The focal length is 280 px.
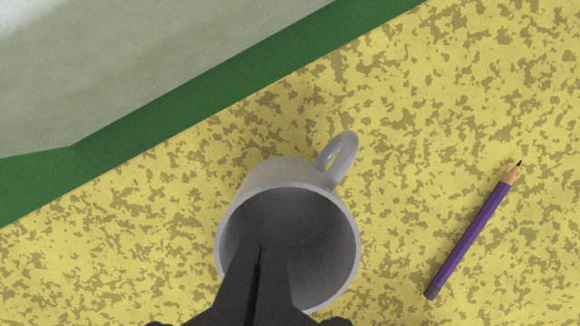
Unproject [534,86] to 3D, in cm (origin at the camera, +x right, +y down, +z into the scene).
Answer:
(19.6, -6.1, 22.1)

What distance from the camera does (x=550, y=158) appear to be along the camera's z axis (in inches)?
9.17

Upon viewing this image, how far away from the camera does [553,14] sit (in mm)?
211

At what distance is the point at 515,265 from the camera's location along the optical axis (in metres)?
0.25

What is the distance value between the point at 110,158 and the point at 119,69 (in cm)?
48.0

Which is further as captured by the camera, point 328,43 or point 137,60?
point 328,43

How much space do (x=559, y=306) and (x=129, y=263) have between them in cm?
40.2

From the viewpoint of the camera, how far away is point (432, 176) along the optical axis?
0.767 ft

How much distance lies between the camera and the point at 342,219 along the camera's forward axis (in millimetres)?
193

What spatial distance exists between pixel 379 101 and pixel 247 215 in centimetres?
14.2

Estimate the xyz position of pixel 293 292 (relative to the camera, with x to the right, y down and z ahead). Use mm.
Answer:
(2, 85, 180)

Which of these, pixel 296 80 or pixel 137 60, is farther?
pixel 137 60

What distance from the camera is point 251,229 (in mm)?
235

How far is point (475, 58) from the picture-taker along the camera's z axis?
0.22 m

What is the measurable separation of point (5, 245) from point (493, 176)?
1.388 ft

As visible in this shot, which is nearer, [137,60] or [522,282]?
[522,282]

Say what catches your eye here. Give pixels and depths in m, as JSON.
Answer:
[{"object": "pencil", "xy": [470, 234], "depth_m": 0.236}, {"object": "mug", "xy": [299, 221], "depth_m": 0.235}]

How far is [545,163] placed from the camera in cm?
23.4
